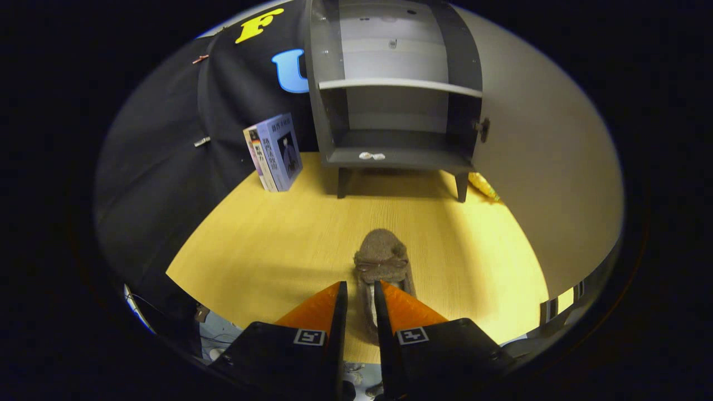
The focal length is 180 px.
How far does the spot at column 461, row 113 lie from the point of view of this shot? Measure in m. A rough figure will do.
0.38 meters

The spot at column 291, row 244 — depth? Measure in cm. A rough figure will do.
36 centimeters

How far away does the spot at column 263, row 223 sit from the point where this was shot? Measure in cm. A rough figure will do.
41 centimeters

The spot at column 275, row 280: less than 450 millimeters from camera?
yes

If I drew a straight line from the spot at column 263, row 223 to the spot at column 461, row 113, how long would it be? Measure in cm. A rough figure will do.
62 centimeters

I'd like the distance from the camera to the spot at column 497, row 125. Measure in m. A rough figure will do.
0.22 meters

